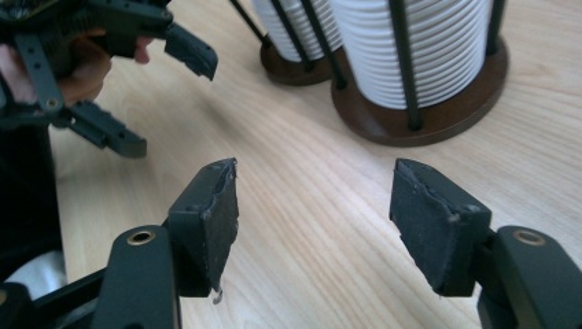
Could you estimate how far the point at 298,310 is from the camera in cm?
16.4

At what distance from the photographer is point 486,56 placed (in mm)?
175

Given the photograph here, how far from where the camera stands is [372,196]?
177mm

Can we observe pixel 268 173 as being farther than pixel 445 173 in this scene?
Yes

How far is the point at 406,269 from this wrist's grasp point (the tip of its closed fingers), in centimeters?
7.8

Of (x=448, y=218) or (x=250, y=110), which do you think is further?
(x=250, y=110)

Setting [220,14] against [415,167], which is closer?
[415,167]

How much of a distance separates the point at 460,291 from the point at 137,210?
0.26 meters

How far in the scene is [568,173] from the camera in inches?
5.51

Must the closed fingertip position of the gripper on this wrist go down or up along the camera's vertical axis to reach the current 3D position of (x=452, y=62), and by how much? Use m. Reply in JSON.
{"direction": "up", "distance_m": 0.059}

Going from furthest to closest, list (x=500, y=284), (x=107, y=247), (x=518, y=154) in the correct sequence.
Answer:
(x=107, y=247) → (x=518, y=154) → (x=500, y=284)

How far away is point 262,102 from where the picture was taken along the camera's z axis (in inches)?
10.33

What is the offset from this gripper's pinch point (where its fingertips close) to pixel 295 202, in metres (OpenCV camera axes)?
(-0.005, 0.019, 0.086)

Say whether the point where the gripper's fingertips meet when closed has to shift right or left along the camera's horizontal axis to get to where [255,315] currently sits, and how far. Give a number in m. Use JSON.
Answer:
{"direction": "left", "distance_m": 0.029}

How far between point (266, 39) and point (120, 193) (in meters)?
0.21

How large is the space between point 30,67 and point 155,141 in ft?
0.50

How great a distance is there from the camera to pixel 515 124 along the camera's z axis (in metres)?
0.16

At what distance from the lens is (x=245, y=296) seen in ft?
0.60

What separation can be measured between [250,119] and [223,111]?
3.9 cm

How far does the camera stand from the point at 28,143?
1.202 ft

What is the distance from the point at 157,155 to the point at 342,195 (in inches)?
7.82

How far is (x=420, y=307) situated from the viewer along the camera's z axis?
5.51 inches

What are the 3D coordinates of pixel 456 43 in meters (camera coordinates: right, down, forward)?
(0.082, -0.060, 0.145)

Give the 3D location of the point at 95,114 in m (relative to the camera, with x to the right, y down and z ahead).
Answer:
(-0.107, -0.027, 0.163)

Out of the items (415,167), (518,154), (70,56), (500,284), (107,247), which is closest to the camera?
(500,284)

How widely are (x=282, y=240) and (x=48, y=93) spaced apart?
153mm

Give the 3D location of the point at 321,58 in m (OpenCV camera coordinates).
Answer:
(0.025, -0.084, 0.236)
